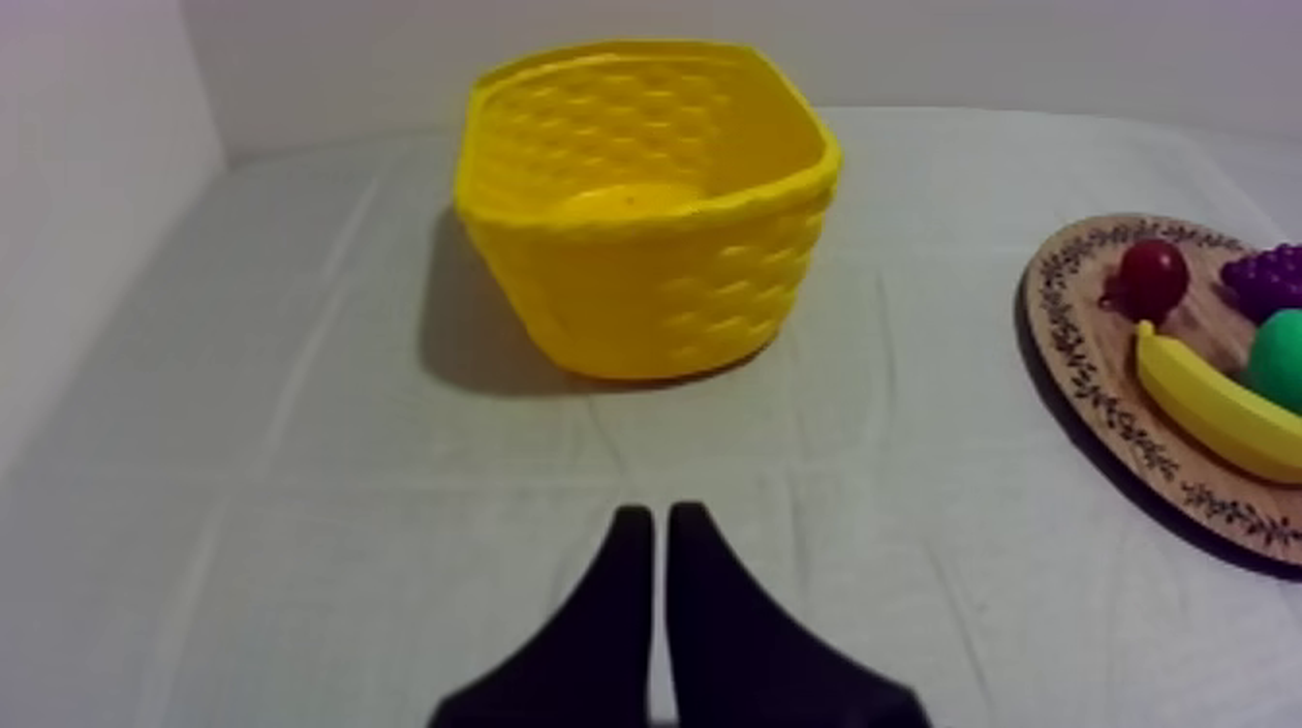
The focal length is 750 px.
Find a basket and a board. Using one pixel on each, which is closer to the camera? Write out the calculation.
Basket: at (648, 167), depth ≈ 53.5 cm
Board: at (1244, 510), depth ≈ 29.2 cm
Compare the depths: 29.2 < 53.5
Closer: board
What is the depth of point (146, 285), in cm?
52.0
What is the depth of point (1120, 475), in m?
0.331
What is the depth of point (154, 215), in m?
0.552
